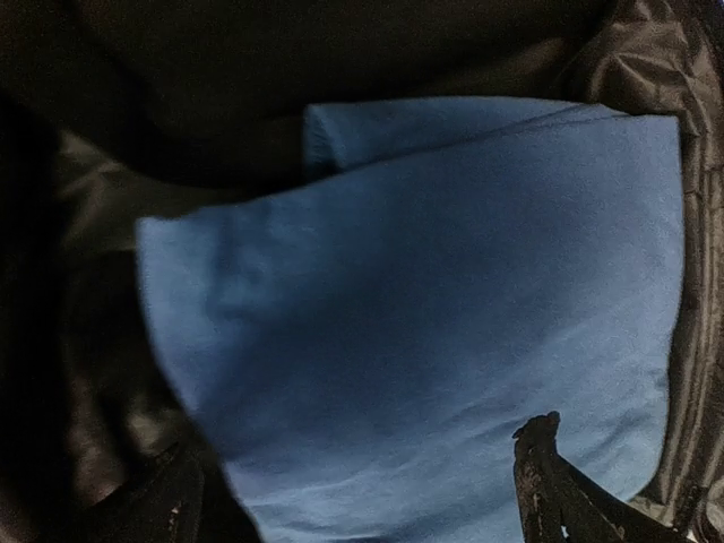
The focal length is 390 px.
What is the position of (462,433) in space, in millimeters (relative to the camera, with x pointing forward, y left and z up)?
(131, -40, -59)

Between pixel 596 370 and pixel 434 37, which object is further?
pixel 596 370

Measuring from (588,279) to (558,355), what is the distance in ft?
0.11

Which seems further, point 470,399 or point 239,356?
point 470,399

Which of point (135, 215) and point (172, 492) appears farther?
point (135, 215)

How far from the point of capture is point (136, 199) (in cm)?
12.2

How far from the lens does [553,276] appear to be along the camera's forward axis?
0.13m

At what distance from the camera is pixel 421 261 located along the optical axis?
0.352 ft

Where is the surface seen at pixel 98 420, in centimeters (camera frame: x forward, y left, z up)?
(10.8, 8.8, -5.1)

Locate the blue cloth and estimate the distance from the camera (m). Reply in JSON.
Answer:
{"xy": [430, 304], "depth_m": 0.109}

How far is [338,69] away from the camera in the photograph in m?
0.12

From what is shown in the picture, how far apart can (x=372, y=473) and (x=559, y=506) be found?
67 mm

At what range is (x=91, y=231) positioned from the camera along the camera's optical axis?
122mm

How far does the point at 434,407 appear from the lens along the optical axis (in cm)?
12.0

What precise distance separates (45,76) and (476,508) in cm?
21.9

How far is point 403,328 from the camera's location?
4.22 inches

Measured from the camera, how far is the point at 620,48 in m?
0.14

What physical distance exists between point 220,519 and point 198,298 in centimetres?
11.4
